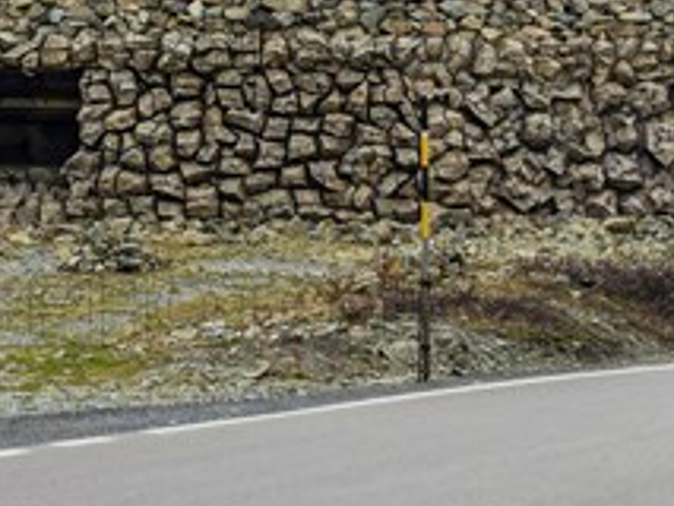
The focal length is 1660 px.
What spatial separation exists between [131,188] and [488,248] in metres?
6.89

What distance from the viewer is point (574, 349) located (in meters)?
19.6

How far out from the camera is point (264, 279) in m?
23.8

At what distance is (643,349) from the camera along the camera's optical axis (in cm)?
2066

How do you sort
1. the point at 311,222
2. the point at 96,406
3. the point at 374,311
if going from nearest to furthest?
the point at 96,406 → the point at 374,311 → the point at 311,222

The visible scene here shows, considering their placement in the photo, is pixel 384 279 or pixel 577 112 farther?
pixel 577 112

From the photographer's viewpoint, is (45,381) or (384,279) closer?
(45,381)

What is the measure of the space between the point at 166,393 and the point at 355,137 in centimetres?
1487

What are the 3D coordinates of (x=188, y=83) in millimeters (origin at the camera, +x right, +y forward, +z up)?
(-2698, 30035, 3072)

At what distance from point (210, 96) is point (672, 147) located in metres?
8.41

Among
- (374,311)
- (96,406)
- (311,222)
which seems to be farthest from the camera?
(311,222)

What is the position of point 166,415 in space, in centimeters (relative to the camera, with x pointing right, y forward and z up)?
(-134, 1316, -127)

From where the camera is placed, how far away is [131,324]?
2000cm

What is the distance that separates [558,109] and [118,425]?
19.0 meters

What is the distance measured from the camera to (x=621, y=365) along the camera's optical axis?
18.4 m

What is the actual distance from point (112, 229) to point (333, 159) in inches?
171

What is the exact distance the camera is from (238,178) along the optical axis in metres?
30.0

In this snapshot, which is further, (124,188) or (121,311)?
(124,188)

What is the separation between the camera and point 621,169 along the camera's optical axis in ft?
97.8

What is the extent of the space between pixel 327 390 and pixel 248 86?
14.9 metres

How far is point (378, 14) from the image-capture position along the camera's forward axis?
1211 inches

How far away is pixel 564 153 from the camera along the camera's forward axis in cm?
3010

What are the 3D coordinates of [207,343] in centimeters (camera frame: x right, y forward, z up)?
(-141, 1823, -98)
